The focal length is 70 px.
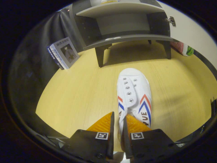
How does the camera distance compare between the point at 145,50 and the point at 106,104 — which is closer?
the point at 106,104

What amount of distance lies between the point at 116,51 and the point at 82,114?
379 mm

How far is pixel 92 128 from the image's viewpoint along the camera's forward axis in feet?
0.294

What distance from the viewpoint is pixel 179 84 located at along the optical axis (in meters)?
0.160

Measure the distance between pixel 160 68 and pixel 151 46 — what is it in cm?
23.5

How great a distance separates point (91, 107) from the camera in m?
0.212

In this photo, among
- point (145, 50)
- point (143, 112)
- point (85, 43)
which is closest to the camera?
point (143, 112)

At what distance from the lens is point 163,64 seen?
236mm

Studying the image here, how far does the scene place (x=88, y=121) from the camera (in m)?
0.184

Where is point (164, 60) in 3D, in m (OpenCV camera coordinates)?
(0.243, -0.115, 0.251)

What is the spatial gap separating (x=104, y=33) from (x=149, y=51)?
33.1cm

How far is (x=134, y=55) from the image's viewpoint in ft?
1.057

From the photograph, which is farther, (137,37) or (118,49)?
(118,49)

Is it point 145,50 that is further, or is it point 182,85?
point 145,50

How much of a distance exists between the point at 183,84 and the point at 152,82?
12.2 cm

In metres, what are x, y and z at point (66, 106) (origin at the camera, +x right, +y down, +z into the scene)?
(-0.172, 0.107, 0.247)

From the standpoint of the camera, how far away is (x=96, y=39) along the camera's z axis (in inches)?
12.54

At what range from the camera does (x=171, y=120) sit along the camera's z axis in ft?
0.351

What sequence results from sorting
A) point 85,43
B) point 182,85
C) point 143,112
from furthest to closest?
point 85,43 → point 182,85 → point 143,112

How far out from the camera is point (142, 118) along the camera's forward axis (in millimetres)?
115

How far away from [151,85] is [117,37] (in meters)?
0.228

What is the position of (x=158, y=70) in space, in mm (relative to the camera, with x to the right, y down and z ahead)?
(182, -49, 225)

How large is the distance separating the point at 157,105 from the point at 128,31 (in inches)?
20.23
